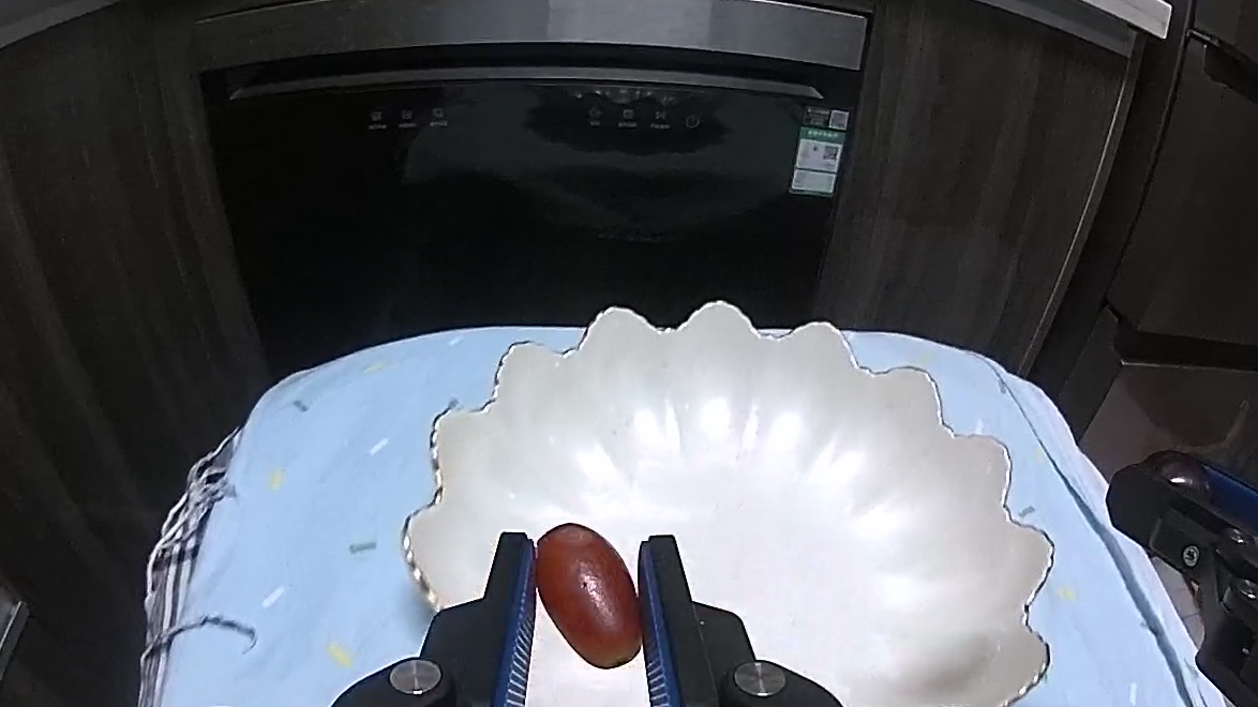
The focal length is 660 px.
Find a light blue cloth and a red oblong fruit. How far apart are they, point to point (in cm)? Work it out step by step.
Light blue cloth: pixel (337, 472), depth: about 34.2 cm
Red oblong fruit: pixel (588, 597), depth: about 10.8 cm
Gap in the image plane: about 13.7 cm
Depth gap = 34.2 - 10.8 = 23.4 cm
Straight-line distance = sqrt(gap in the image plane^2 + depth gap^2) = sqrt(13.7^2 + 23.4^2) = 27.1 cm
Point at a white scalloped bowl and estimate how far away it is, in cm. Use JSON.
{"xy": [765, 516], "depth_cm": 32.4}
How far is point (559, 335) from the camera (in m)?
0.45
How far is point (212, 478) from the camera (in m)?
0.33
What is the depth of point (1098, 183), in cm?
52.1
